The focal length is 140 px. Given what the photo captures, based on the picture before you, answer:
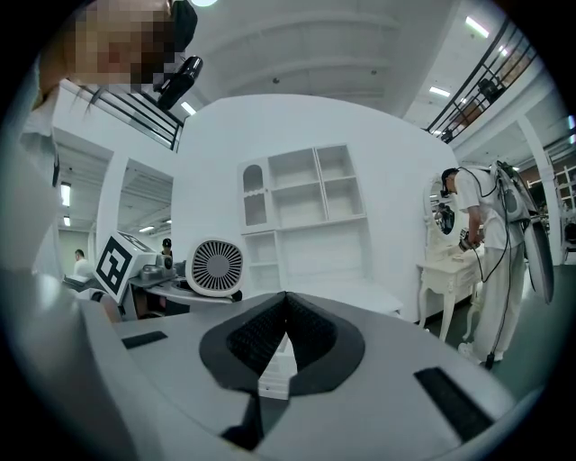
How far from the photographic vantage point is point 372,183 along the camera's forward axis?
3.714ft

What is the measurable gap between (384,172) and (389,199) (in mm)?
276

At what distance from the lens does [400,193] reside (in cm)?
107.4

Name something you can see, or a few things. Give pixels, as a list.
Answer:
- small white table (450, 271)

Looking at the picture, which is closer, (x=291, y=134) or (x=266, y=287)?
(x=266, y=287)

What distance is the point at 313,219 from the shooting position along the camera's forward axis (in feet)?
4.016

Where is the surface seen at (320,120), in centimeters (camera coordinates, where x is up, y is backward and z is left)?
(119.5, -125.4, -36.9)

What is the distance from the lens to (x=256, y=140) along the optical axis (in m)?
1.393

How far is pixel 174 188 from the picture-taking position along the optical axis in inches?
65.82

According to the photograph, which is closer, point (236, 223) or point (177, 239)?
point (236, 223)

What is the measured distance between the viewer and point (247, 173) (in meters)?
1.126

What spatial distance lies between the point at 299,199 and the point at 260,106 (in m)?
1.423

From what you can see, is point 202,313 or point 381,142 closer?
point 202,313

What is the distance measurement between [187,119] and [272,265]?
3.058 m

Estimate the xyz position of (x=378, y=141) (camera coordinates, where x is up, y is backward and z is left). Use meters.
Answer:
(0.909, -1.133, -0.958)

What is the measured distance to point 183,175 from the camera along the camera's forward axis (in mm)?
1642

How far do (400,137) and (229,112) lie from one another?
7.380 ft

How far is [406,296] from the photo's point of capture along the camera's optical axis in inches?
38.95
